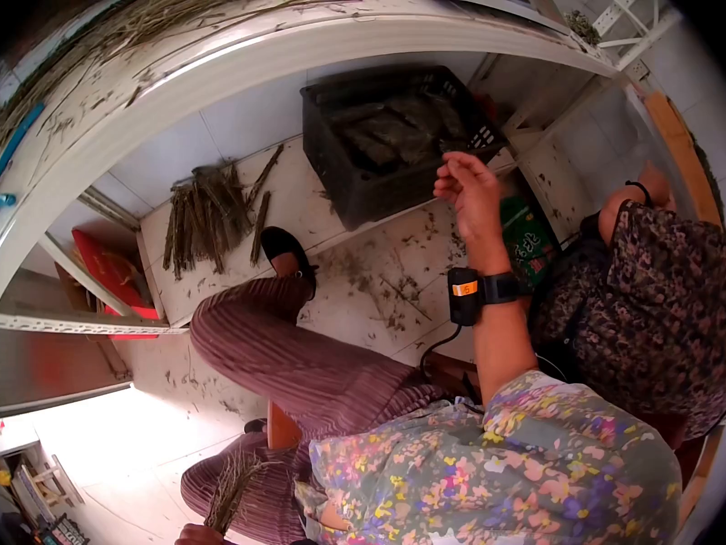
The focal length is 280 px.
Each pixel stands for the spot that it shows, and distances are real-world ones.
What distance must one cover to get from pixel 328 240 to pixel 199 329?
0.524 metres

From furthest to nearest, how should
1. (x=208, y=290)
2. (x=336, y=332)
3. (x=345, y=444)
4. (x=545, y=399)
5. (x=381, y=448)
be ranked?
(x=336, y=332), (x=208, y=290), (x=345, y=444), (x=381, y=448), (x=545, y=399)

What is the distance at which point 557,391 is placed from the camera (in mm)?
209

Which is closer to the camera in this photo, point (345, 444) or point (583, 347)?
point (345, 444)

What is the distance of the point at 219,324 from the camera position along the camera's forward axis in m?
0.342

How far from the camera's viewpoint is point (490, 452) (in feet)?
0.590

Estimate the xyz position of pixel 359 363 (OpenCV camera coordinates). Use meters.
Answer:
(-0.004, 0.122, 0.360)

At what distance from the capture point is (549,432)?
0.146m

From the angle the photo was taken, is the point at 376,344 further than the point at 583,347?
Yes

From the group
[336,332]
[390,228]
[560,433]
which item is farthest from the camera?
[390,228]

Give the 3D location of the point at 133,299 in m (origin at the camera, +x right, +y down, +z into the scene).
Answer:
(-0.665, 0.068, 0.603)

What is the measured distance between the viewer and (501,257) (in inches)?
12.41

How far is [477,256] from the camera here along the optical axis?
1.097 ft

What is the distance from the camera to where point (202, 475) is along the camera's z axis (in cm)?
39.2

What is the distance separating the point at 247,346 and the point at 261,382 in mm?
52

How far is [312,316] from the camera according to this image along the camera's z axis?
921 millimetres

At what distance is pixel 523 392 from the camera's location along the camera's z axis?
242 millimetres

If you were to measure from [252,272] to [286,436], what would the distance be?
1.563ft

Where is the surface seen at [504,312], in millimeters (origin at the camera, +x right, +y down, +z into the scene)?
(177, 48, 315)

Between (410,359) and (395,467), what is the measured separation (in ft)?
2.456

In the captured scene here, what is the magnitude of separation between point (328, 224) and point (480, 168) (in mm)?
547

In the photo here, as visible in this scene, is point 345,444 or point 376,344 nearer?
point 345,444

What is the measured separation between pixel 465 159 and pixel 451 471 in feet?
1.185
